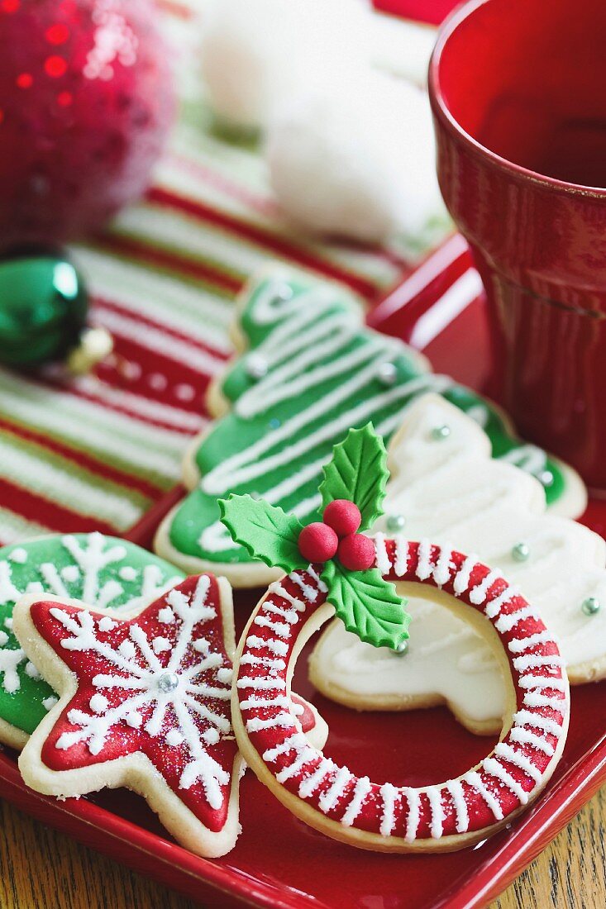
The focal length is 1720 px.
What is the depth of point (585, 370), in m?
0.402
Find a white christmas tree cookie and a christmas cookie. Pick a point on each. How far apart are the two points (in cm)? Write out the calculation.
White christmas tree cookie: pixel (488, 530), depth ~ 38.8 cm
Christmas cookie: pixel (308, 416), depth ~ 42.3 cm
Gap across the image ~ 4.8 cm
Depth gap = 42.3 - 38.8 = 3.5 cm
Total distance = sqrt(gap across the image**2 + depth gap**2) = sqrt(4.8**2 + 3.5**2) = 5.9 cm
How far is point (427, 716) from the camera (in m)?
0.377
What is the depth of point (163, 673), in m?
0.362
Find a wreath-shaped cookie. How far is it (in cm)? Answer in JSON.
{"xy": [386, 624], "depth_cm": 34.8}
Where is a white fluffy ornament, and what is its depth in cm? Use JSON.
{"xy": [356, 160], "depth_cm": 48.3}
